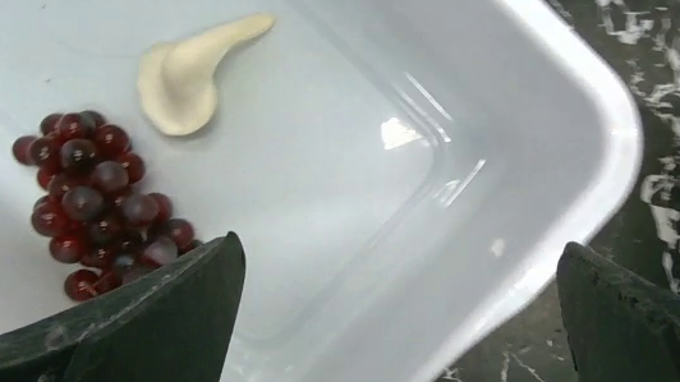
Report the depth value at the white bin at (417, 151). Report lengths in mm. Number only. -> 376
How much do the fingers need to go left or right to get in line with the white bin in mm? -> right: 9
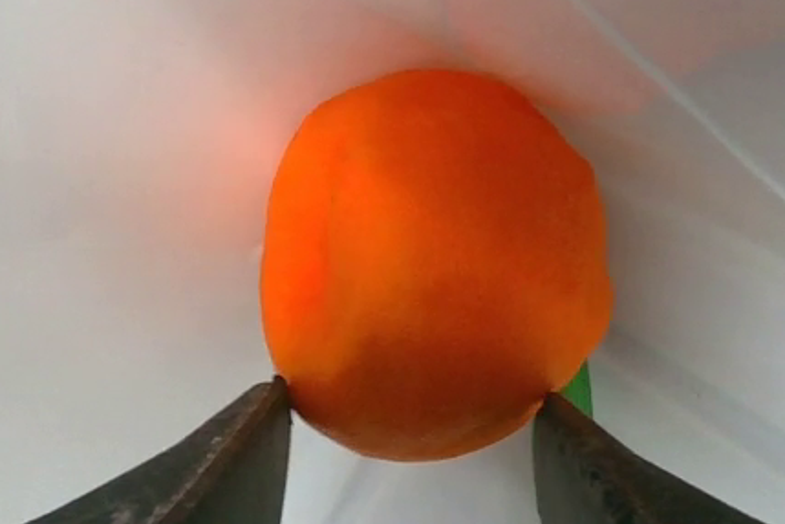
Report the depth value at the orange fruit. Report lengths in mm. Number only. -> 134
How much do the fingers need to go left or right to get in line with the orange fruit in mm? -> right: 5
